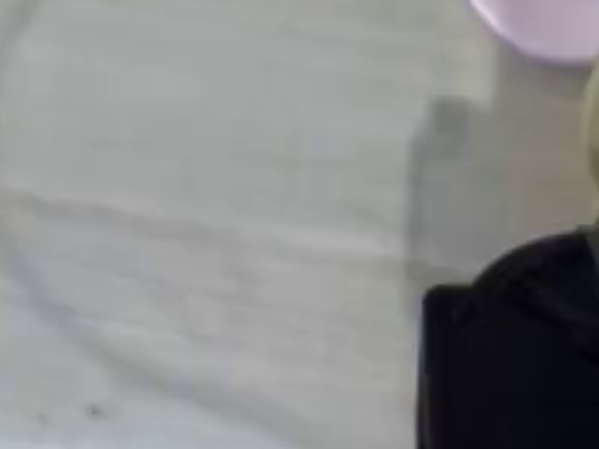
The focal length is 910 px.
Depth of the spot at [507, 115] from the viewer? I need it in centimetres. 29.2 centimetres
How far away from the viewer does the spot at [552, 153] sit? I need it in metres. 0.293 metres
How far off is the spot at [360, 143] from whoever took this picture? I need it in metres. 0.301 metres
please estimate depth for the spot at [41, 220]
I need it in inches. 12.7 inches
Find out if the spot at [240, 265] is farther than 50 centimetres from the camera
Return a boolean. false
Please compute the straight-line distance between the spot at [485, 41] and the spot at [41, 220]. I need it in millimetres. 163 millimetres
